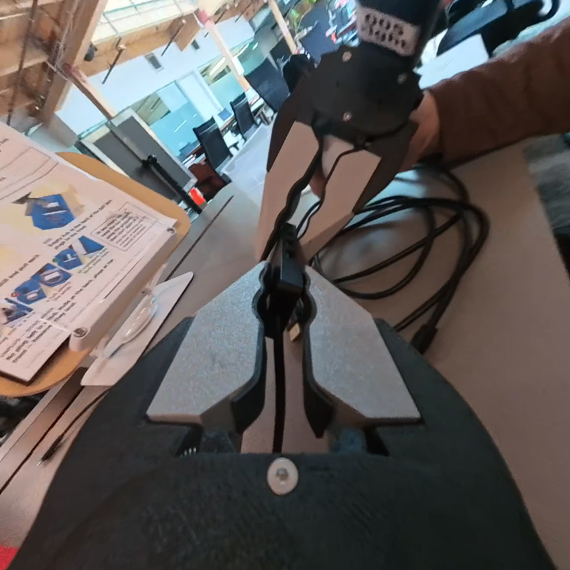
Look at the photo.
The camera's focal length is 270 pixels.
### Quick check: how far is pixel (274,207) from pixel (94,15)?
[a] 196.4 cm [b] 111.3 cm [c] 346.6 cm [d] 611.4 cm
[d]

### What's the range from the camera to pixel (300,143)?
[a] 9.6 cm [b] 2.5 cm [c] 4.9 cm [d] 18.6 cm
[d]

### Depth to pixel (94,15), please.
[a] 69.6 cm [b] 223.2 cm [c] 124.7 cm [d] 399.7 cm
[d]

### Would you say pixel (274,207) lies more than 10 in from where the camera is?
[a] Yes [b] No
[b]

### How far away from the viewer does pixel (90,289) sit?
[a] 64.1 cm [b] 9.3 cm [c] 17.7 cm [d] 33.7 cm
[d]

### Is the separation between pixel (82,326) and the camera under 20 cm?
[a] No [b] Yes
[a]

